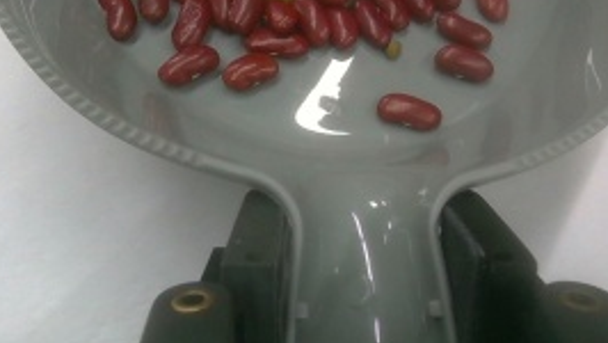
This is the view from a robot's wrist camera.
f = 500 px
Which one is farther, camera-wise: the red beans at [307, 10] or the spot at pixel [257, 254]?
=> red beans at [307, 10]
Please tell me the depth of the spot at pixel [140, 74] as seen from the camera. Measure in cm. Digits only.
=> 12.5
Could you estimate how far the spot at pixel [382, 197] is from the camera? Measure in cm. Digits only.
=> 8.7
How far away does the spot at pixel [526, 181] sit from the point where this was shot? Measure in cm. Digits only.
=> 16.1
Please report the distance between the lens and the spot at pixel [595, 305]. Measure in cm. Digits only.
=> 6.6
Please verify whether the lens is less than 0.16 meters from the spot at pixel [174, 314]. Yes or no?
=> yes
